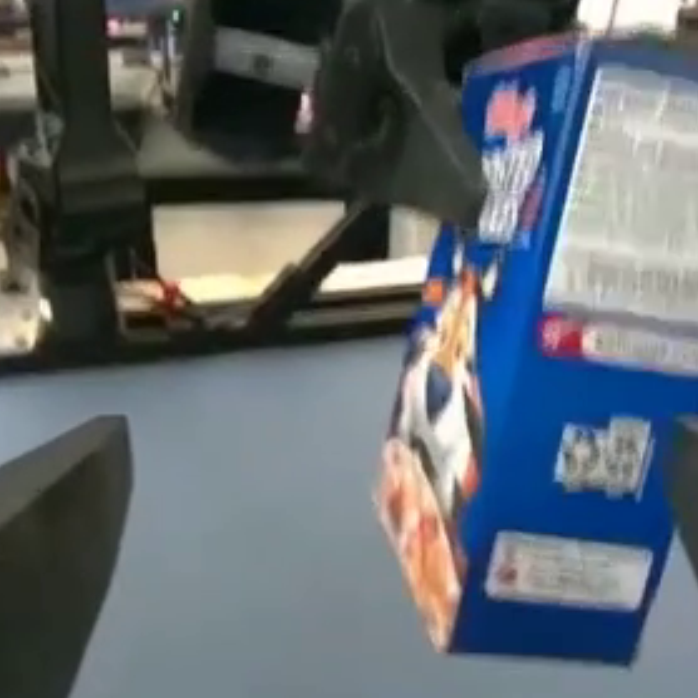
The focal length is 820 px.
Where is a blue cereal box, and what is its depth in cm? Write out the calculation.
Position in the image: (586, 297)
Edges: (507, 653), (642, 40)
Apparent size = sqrt((642 - 507)**2 + (653 - 40)**2) = 628 px
Actual size ~ 11.7 cm
Distance = focal length * actual size / apparent size = 820 * 11.7 / 628 = 15.3 cm
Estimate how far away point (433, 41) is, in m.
0.218
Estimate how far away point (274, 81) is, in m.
0.250
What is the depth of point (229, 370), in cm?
60.4
